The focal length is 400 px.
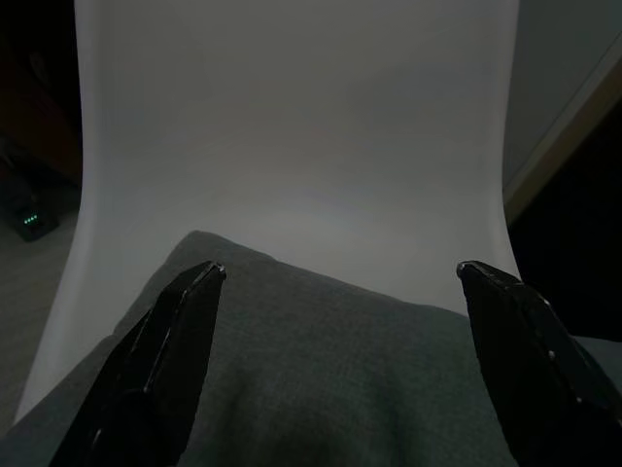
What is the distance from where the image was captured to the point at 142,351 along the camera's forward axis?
0.072m

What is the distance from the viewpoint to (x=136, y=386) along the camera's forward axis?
0.066m

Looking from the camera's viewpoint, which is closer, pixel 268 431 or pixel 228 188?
pixel 268 431

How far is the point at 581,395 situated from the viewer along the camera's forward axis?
0.212 feet

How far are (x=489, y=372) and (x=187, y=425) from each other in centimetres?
7.0

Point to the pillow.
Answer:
(322, 370)

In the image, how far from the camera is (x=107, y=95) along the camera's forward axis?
1.162 ft

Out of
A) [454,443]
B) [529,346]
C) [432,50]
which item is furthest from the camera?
[432,50]

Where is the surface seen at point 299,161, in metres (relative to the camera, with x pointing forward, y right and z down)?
(0.396, -0.016, -0.071)

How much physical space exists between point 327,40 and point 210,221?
0.203 meters

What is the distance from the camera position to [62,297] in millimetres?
388

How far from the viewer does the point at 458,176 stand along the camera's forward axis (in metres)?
0.385

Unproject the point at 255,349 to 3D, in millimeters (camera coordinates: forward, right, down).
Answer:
(270, -41, 80)

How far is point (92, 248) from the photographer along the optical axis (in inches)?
15.93

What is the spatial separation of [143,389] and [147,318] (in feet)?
0.059

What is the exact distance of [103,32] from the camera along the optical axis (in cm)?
32.4

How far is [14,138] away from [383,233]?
2.474 feet

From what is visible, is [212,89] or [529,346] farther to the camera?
[212,89]
